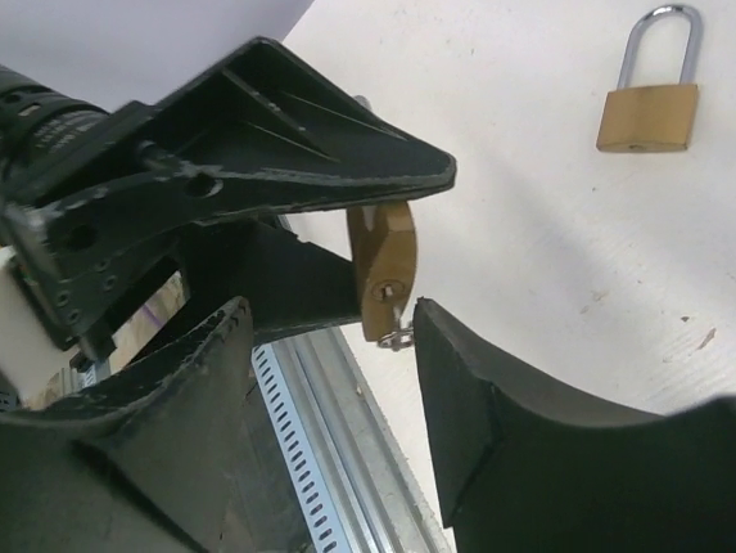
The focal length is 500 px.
Prompt: Determine which is closer to the fingertips between the brass padlock seen at (646, 118) and the shackle seen at (686, 12).
[A] the brass padlock
[B] the shackle
Response: A

